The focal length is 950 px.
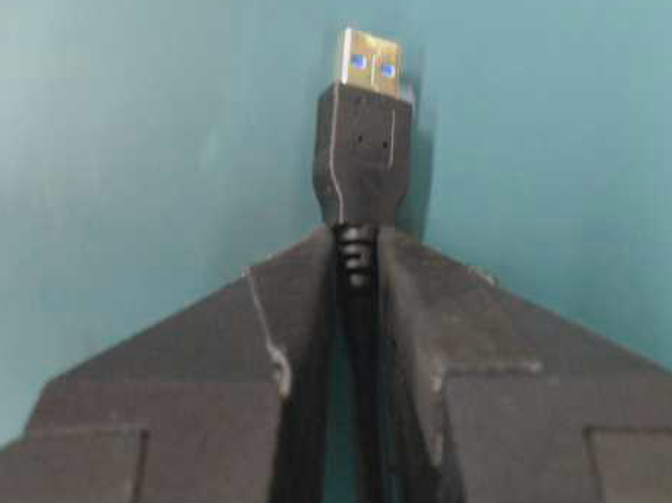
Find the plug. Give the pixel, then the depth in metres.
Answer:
[363, 131], 0.164 metres

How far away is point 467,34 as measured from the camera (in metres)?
0.175

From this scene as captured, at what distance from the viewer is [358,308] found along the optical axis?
0.520 feet

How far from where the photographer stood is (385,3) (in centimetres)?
17.2

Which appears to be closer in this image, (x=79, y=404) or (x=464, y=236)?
(x=79, y=404)

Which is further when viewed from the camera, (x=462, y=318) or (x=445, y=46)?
(x=445, y=46)

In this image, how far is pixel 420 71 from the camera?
0.563 ft

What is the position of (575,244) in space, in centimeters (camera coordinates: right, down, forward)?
(4.1, -0.1, 16.4)

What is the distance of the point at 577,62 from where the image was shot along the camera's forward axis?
0.575 ft

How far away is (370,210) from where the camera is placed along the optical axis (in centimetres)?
16.2

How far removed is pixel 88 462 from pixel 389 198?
0.330 ft

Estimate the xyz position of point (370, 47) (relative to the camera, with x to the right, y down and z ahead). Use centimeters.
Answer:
(0.6, -3.6, 16.9)

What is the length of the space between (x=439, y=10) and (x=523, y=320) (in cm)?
9.4

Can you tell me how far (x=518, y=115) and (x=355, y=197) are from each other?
0.115ft

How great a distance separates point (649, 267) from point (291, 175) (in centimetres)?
6.3

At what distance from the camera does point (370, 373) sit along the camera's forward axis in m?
0.158

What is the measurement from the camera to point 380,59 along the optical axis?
0.556 ft
